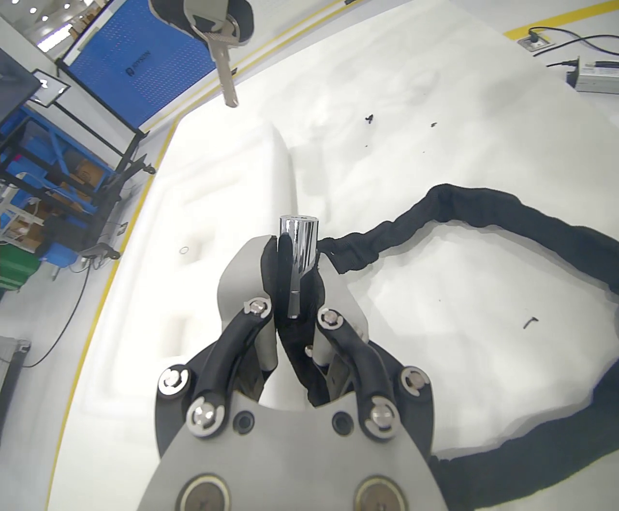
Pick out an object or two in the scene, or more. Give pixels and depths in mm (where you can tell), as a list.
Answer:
- chain (483, 213)
- mirror-bright chrome lock cylinder (299, 240)
- key (225, 72): 125 mm

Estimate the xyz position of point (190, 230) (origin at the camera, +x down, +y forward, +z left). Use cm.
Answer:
(-3.4, 26.5, 12.2)

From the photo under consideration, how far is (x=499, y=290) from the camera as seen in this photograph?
143 mm

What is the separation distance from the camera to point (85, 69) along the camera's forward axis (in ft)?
7.626

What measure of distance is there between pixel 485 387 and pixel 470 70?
0.323 meters

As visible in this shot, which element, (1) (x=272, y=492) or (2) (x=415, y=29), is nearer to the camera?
(1) (x=272, y=492)

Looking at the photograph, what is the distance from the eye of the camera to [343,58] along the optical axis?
14.64 inches

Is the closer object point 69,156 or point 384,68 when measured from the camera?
point 384,68

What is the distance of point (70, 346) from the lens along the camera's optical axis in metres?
1.556

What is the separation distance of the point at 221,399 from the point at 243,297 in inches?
1.42

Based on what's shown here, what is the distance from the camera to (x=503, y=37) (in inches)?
9.65

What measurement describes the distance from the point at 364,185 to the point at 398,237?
7.8cm

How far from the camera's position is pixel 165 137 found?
2.612 metres

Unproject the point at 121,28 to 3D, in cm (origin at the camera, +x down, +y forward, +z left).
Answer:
(-230.3, 204.2, 174.4)

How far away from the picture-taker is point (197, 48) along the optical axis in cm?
227.9

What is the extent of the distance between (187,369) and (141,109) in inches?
151.61

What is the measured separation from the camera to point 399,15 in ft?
1.195

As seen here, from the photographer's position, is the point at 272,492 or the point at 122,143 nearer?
the point at 272,492
